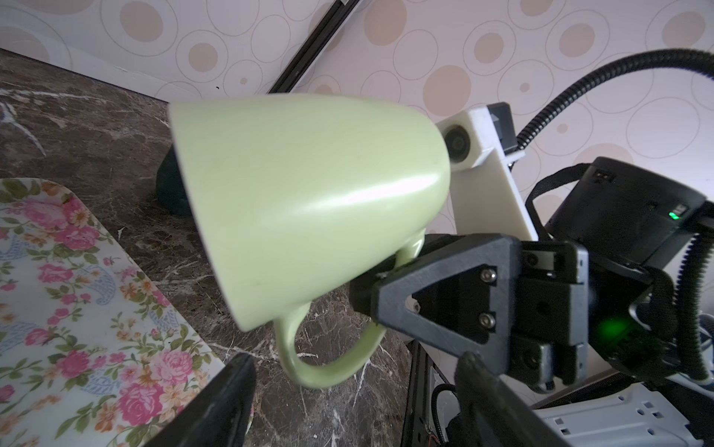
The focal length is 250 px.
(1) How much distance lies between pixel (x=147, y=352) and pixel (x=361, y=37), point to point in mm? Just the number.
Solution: 710
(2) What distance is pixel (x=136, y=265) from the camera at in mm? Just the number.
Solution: 249
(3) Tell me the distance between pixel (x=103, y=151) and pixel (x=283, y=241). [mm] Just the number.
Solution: 391
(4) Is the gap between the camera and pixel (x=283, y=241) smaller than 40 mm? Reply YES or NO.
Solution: NO
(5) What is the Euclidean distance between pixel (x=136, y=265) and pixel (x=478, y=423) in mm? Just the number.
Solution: 308
